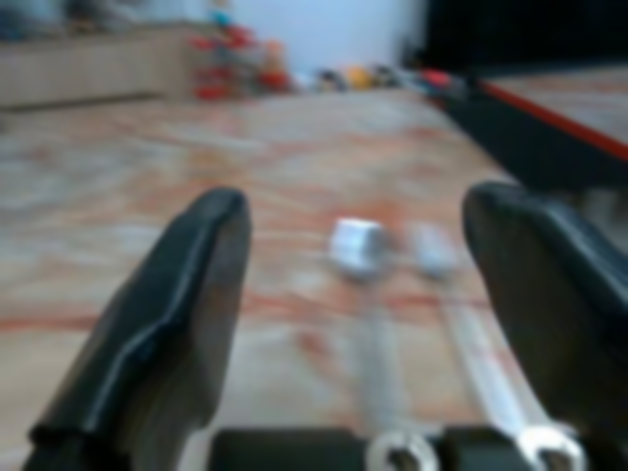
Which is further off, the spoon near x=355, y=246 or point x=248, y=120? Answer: point x=248, y=120
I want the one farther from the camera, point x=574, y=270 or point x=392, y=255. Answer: point x=392, y=255
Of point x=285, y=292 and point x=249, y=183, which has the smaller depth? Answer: point x=285, y=292
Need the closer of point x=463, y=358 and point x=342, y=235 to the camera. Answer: point x=463, y=358
